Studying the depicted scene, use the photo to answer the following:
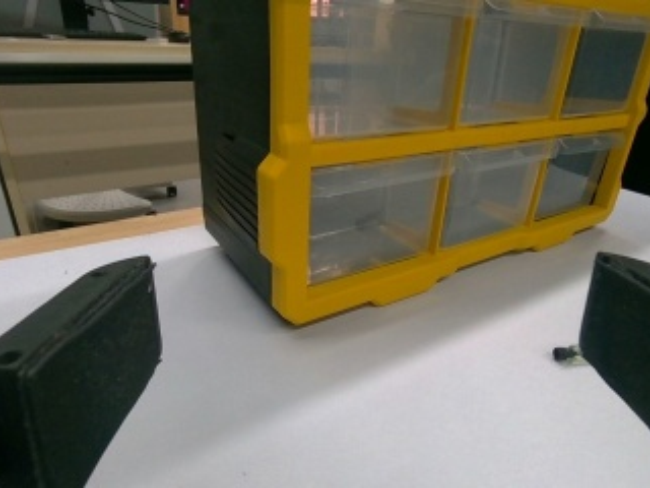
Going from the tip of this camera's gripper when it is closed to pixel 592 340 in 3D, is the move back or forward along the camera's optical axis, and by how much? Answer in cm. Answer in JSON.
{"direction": "back", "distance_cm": 2.2}

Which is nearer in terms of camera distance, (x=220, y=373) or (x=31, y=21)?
(x=220, y=373)

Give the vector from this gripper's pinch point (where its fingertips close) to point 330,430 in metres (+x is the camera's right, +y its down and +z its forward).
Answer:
(-0.007, 0.085, 0.106)

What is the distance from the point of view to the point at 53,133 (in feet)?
3.962

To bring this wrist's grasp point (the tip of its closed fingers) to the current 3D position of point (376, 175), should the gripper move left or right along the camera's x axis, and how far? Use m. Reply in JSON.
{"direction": "right", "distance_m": 0.023}

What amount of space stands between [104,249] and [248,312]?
159 mm

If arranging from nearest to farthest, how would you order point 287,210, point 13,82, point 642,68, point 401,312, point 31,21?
point 287,210 → point 401,312 → point 642,68 → point 13,82 → point 31,21

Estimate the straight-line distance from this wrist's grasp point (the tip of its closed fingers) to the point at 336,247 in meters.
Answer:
0.181

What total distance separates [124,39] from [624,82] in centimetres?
142.8

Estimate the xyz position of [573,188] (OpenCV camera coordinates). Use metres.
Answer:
(0.247, -0.056, 0.437)

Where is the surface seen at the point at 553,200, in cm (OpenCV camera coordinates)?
(22.1, -4.2, 42.5)

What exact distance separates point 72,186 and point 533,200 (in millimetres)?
1294

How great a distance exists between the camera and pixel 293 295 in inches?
10.56

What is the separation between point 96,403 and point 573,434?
23.5 cm

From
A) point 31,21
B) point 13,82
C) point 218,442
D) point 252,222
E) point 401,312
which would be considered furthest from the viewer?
point 31,21

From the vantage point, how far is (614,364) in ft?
0.281

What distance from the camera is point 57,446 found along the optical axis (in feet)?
0.200

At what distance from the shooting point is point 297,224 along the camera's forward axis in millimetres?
248

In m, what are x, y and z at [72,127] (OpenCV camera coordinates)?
(-0.709, -0.328, 1.227)

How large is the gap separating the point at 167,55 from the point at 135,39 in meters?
0.262

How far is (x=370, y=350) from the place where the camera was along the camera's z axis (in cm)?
27.5

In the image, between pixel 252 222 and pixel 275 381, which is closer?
pixel 275 381

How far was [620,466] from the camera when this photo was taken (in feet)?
0.679

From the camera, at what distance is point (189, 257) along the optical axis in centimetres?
37.2

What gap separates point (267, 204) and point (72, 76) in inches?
34.99

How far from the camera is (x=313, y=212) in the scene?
10.81 inches
